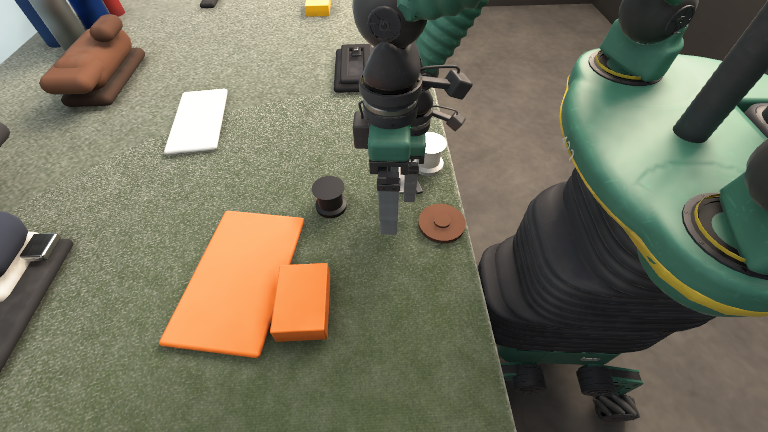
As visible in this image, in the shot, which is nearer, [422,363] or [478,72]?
[422,363]

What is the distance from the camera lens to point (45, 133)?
3.279 feet

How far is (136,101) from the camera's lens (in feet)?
3.57

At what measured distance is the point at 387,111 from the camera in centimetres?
40.0

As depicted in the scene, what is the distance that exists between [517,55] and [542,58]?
0.18 meters

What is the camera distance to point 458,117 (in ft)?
2.15

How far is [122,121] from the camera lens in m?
1.03

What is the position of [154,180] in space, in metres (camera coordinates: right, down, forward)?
(-0.553, -0.086, 0.886)

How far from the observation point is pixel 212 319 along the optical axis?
2.142 feet

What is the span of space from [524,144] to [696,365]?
4.095 feet

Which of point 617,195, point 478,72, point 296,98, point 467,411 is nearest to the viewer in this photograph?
point 617,195

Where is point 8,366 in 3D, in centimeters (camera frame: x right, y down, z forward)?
(-63.1, 25.3, 61.7)

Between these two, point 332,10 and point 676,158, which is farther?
point 332,10

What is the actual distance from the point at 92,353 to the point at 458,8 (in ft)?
2.51

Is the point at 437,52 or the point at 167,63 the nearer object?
the point at 437,52

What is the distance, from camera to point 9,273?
0.69m

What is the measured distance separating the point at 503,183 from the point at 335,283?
140.4cm

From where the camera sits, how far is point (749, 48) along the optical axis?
0.47 meters

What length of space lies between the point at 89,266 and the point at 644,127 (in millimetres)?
1050

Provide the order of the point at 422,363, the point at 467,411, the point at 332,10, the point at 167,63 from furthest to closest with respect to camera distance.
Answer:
the point at 332,10, the point at 167,63, the point at 422,363, the point at 467,411

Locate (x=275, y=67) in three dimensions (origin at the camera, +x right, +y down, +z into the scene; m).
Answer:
(-0.355, -0.486, 1.203)

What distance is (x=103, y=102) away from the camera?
1055 mm

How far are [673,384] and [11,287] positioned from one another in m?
1.86
